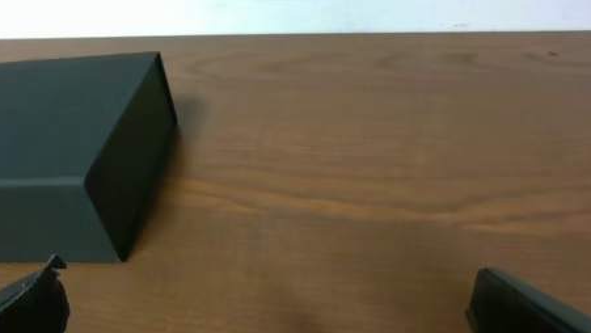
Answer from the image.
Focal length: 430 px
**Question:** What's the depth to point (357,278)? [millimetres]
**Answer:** Approximately 282 millimeters.

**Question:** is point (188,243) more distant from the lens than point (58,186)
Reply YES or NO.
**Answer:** YES

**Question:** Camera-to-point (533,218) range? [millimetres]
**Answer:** That's 315 millimeters.

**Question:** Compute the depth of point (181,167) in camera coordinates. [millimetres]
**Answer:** Its depth is about 382 millimeters.

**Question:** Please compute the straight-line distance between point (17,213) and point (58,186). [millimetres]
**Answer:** Approximately 44 millimeters.

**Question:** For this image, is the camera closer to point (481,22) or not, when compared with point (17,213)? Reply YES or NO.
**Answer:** NO

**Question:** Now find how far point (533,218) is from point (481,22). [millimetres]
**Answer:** Somewhere around 331 millimeters.

